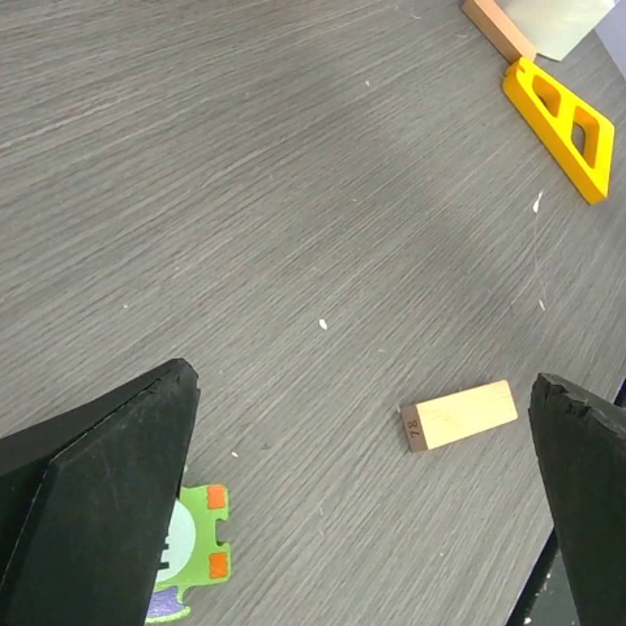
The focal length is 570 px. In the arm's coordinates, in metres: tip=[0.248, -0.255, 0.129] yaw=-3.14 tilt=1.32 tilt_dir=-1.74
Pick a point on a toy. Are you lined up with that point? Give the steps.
Toy: at (196, 557)
Spot straight below the gripper: (211, 447)
Gap right in the picture ≈ -0.007 m
Gap up in the picture ≈ -0.043 m
Picture right, in the arm's axes = (cos(yaw), sin(yaw)) = (cos(-3.14), sin(-3.14)) = (-1.000, -0.002)
Picture up, in the arm's axes = (-sin(yaw), cos(yaw)) = (0.002, -1.000)
Move = gap right × picture right + gap up × picture up = -0.007 × (-1.000, -0.002) + (-0.043) × (0.002, -1.000) = (0.007, 0.043) m
New position = tip + move = (0.248, -0.255) + (0.007, 0.043) = (0.255, -0.212) m
Distance to move = √(0.007² + 0.043²) = 0.044 m
Lined up (within 0.02 m)? 0.044 ≥ 0.02, so no
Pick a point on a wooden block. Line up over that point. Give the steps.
Wooden block: at (449, 417)
Spot straight below the gripper: (211, 447)
Gap right in the picture ≈ 0.124 m
Gap up in the picture ≈ 0.026 m
Picture right, in the arm's axes = (cos(yaw), sin(yaw)) = (cos(-3.14), sin(-3.14)) = (-1.000, -0.002)
Picture up, in the arm's axes = (-sin(yaw), cos(yaw)) = (0.002, -1.000)
Move = gap right × picture right + gap up × picture up = 0.124 × (-1.000, -0.002) + 0.026 × (0.002, -1.000) = (-0.124, -0.026) m
New position = tip + move = (0.248, -0.255) + (-0.124, -0.026) = (0.124, -0.281) m
Distance to move = √((-0.124)² + (-0.026)²) = 0.127 m
Lined up already (within 0.02 m)? 0.127 ≥ 0.02, so no
